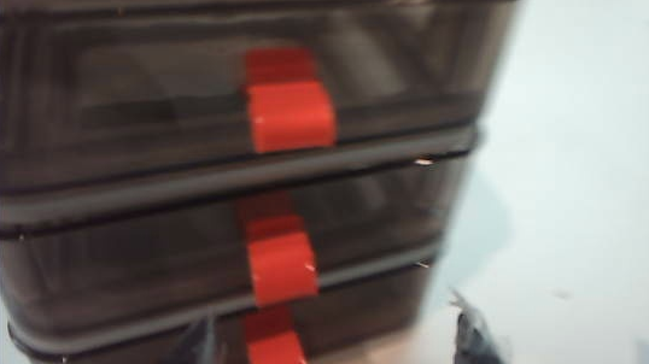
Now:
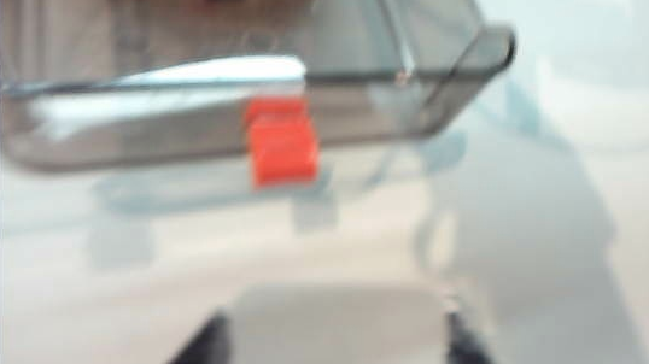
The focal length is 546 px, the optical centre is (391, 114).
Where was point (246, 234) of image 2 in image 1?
out of view
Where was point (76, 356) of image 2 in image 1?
out of view
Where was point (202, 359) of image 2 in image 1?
on the gripper
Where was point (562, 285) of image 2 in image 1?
out of view
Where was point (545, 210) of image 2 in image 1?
out of view
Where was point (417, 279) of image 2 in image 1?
out of view
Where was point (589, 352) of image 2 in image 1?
out of view
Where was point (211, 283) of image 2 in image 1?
out of view
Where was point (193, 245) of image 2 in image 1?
out of view
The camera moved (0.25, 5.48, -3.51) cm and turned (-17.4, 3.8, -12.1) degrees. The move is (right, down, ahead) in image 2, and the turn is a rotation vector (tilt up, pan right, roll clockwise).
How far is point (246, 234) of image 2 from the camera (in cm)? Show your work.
In image 1: out of view, so can't triangulate
Depth ~ 20.0 cm
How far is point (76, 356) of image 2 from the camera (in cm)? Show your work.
In image 1: out of view, so can't triangulate
Depth ~ 16.2 cm
